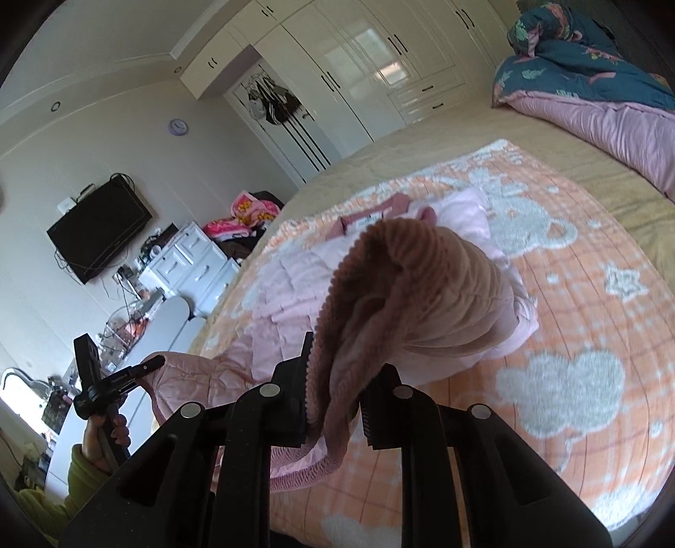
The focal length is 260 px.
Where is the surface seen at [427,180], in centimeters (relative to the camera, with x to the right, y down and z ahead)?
(25.2, -26.5, 64.6)

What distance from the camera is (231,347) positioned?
544 mm

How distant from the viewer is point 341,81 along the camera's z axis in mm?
2077

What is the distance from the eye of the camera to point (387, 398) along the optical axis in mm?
74

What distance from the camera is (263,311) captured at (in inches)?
21.43

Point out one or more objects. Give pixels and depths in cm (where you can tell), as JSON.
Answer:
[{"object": "black television", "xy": [99, 228]}, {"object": "small round clock", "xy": [178, 127], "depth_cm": 207.2}]

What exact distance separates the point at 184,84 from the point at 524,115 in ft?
11.768

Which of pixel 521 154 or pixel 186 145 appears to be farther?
pixel 186 145

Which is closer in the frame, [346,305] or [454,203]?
[346,305]

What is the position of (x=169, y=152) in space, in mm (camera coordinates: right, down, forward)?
(-1641, -1232, 1950)

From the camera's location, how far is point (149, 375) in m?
0.313

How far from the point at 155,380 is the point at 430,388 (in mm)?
398

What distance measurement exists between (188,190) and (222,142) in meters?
0.945

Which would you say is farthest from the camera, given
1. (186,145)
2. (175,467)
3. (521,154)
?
(186,145)

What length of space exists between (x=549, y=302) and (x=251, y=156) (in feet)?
11.370

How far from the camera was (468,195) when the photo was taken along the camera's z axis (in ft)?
1.313

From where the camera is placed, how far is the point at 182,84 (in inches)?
84.44

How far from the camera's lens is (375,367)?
0.249ft
